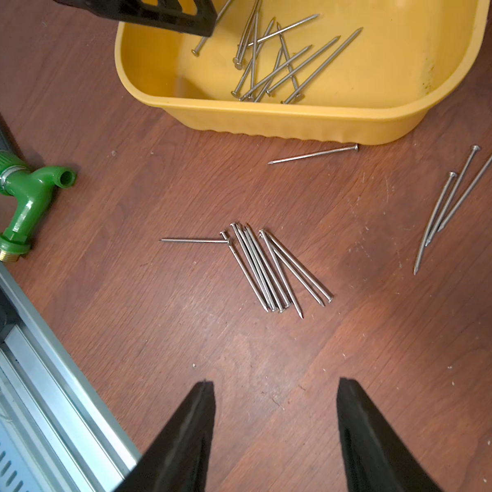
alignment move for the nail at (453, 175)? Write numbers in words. one hundred twenty-five millimetres right, then thirty-nine millimetres up
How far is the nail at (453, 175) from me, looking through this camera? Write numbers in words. one hundred ninety-seven millimetres
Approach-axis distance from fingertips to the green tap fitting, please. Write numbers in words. two hundred eight millimetres
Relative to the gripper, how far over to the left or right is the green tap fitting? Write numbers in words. two hundred seventy-four millimetres left
